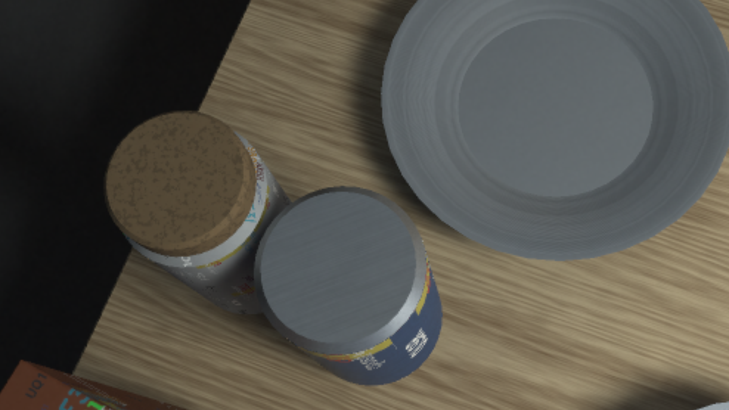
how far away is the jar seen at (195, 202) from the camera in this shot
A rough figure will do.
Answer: 38cm
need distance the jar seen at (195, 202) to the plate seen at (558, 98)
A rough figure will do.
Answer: 22cm
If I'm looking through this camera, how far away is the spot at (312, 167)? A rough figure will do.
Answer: 51cm
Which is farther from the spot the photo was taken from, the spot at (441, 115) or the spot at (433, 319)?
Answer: The spot at (441, 115)
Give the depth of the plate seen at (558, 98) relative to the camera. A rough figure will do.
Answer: 50cm
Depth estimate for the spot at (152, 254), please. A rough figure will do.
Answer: 39cm
